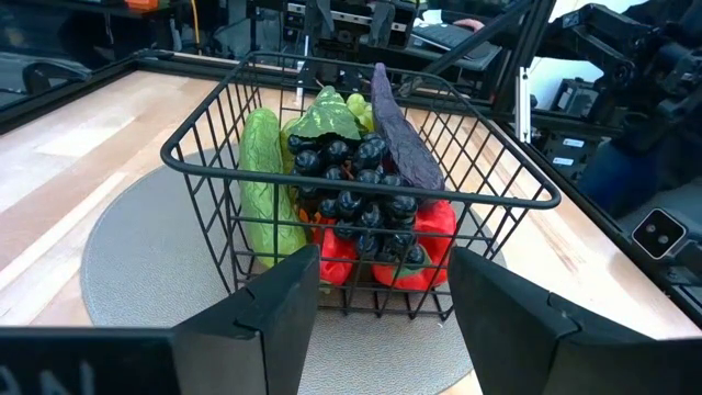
How far should the end effector advance along its axis to be level with the long green cucumber at (x=260, y=143)?
A. 0.102 m
B. 0.191 m
B
Left or right: which way must the jaws travel to line up with the long green cucumber at (x=260, y=143)?
A. left
B. right
A
